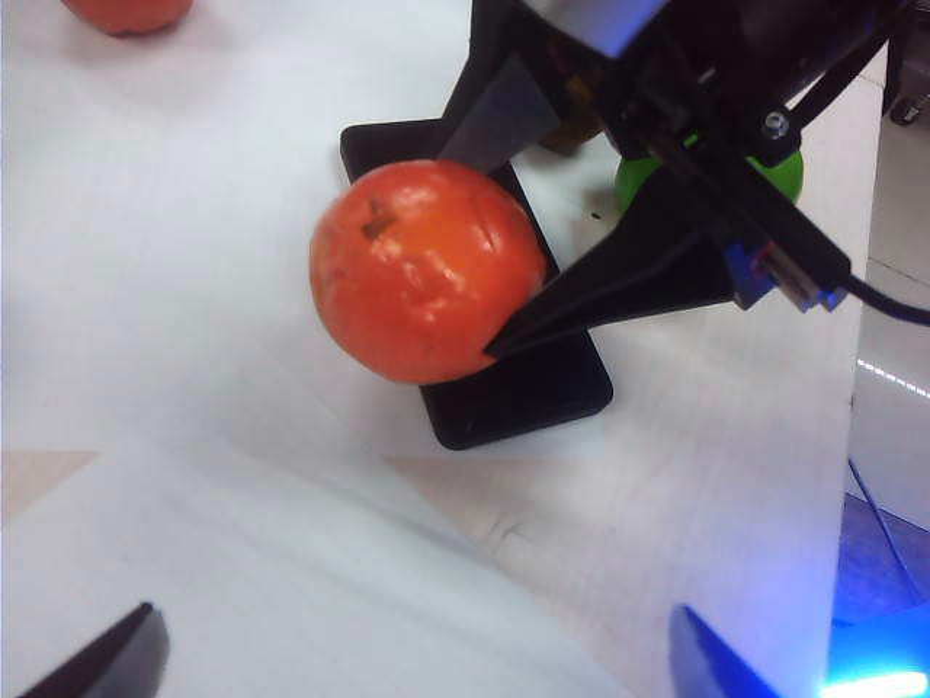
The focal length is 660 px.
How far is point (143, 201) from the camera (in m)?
0.286
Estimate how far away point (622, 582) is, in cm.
25.7
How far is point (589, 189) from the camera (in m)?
0.351
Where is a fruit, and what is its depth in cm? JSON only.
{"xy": [426, 272], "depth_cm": 19.2}
